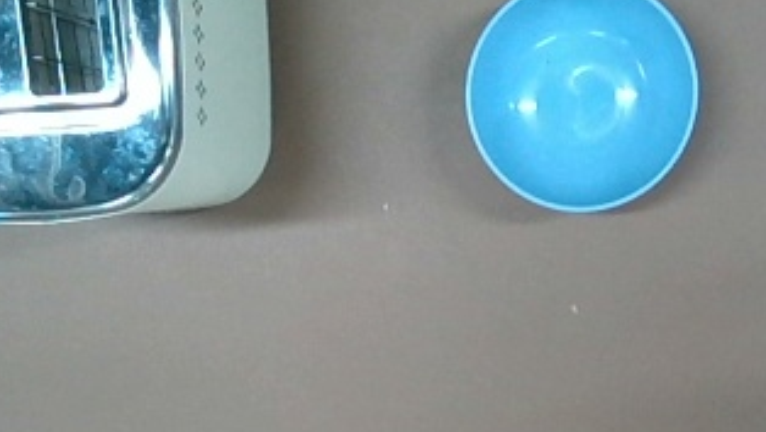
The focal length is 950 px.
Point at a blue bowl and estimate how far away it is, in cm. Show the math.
Position in the image: (581, 81)
Edges: (467, 92), (698, 92)
Span in pixels = 698 - 467 = 231 px
Real span ≈ 13.8 cm
Depth = focal length × real span / span in pixels = 950 × 13.8 / 231 = 56.8 cm
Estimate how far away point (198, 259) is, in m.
0.632
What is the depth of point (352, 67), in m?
0.608
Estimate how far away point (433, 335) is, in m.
0.635
